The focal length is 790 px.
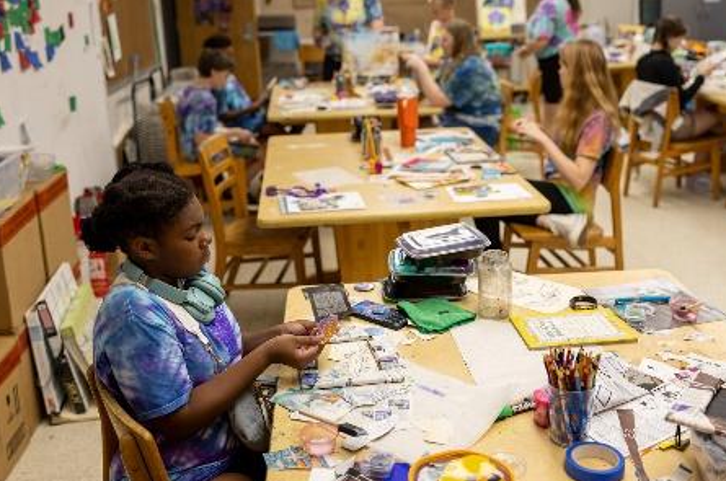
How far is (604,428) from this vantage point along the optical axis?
155 cm

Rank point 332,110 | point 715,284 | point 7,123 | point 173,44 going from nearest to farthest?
1. point 7,123
2. point 715,284
3. point 332,110
4. point 173,44

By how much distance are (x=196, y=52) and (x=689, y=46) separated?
5092 mm

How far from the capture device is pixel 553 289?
2159 mm

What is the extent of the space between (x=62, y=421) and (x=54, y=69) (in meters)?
1.94

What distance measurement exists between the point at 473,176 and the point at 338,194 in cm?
59

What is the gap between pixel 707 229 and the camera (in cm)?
504

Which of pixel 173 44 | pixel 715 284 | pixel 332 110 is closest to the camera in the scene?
pixel 715 284

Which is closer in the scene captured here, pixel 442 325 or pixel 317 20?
pixel 442 325

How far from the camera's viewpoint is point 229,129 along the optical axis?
501 centimetres

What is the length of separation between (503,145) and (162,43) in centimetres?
384

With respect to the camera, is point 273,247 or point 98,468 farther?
point 273,247

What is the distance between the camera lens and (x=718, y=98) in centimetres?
525

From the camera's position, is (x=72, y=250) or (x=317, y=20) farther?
(x=317, y=20)

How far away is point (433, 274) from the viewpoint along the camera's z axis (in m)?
2.13

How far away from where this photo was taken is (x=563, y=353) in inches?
61.8

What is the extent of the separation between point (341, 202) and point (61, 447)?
4.42ft

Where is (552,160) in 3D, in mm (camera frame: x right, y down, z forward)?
(817, -346, 3406)

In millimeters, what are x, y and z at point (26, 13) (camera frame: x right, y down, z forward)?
(-1587, -1071, 3710)

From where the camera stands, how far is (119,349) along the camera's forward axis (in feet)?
5.07

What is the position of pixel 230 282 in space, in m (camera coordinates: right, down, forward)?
(-0.62, 0.20, 3.73)

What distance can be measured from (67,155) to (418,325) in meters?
2.99

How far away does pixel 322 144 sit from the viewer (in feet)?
13.3
